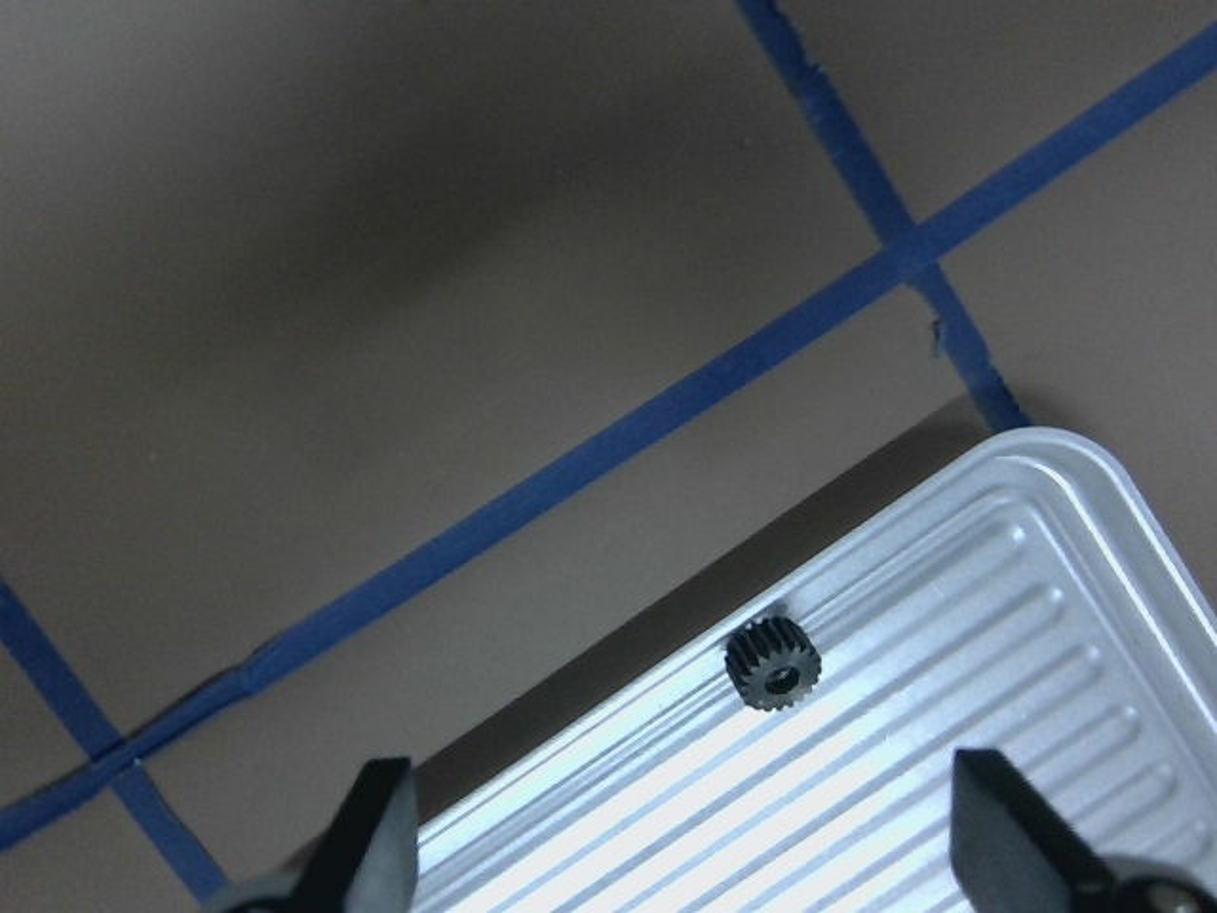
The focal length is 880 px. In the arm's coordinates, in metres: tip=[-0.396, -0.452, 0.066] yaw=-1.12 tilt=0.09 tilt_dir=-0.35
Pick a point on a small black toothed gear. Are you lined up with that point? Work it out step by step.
Small black toothed gear: pixel (771, 655)
Where the gripper would land: (643, 673)
Offset right in the picture ≈ 0.029 m
Offset up in the picture ≈ 0.007 m
Picture right, in the arm's axes = (cos(yaw), sin(yaw)) = (cos(-1.12), sin(-1.12)) = (0.436, -0.900)
Picture up, in the arm's axes = (-sin(yaw), cos(yaw)) = (0.900, 0.436)
Move = offset right * picture right + offset up * picture up = 0.029 * (0.436, -0.900) + 0.007 * (0.900, 0.436) = (0.019, -0.023) m
New position = tip + move = (-0.396, -0.452) + (0.019, -0.023) = (-0.377, -0.475) m
Length of the move = sqrt(0.019^2 + (-0.023)^2) = 0.030 m
Lined up (within 0.02 m)? 0.030 >= 0.02, so no
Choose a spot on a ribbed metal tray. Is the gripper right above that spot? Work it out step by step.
Ribbed metal tray: pixel (1016, 609)
Where the gripper would land: (643, 673)
Offset right in the picture ≈ 0.098 m
Offset up in the picture ≈ 0.012 m
Picture right, in the arm's axes = (cos(yaw), sin(yaw)) = (cos(-1.12), sin(-1.12)) = (0.436, -0.900)
Picture up, in the arm's axes = (-sin(yaw), cos(yaw)) = (0.900, 0.436)
Move = offset right * picture right + offset up * picture up = 0.098 * (0.436, -0.900) + 0.012 * (0.900, 0.436) = (0.054, -0.083) m
New position = tip + move = (-0.396, -0.452) + (0.054, -0.083) = (-0.342, -0.535) m
Length of the move = sqrt(0.054^2 + (-0.083)^2) = 0.099 m
Lined up (within 0.02 m)? 0.099 >= 0.02, so no
